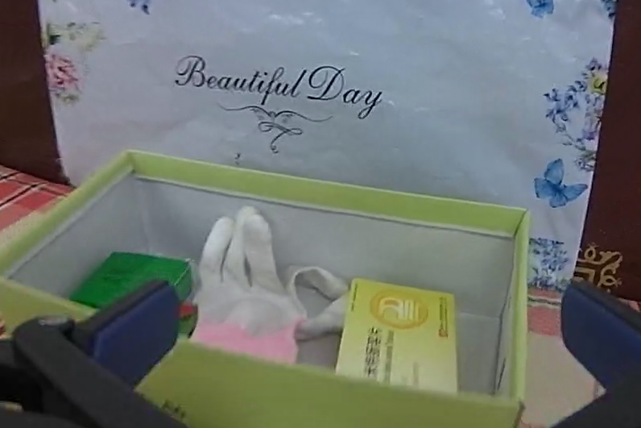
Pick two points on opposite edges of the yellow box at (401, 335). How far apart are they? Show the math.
Real size ≈ 6.3 cm
Edge pixels: (344, 326), (455, 345)
Size in pixels = √((455 − 344)² + (345 − 326)²) = 113 px
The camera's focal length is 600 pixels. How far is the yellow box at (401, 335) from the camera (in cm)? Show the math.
Depth = focal length × real size / size in pixels = 600 × 6.3 / 113 = 33.5 cm
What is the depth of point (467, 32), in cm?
38.3
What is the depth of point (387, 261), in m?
0.38
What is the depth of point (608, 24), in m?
0.35
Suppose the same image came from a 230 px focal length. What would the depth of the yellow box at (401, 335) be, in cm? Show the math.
Depth = focal length × real size / size in pixels = 230 × 6.3 / 113 = 12.8 cm
